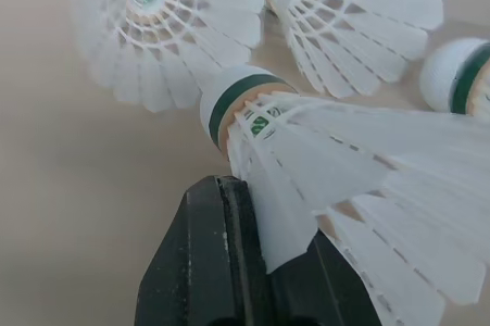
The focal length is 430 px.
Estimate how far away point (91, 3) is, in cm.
15.4
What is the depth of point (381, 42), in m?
0.156
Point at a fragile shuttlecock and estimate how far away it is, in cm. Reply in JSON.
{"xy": [476, 77], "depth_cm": 13.0}
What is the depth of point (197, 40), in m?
0.159
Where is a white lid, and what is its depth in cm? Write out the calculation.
Pixel: (442, 66)
Edge pixels: (427, 103), (464, 38)
Span in the image = sqrt((464 - 427)^2 + (103 - 38)^2) = 75 px
True span ≈ 2.4 cm
Depth = focal length * true span / span in the image = 430 * 2.4 / 75 = 13.8 cm
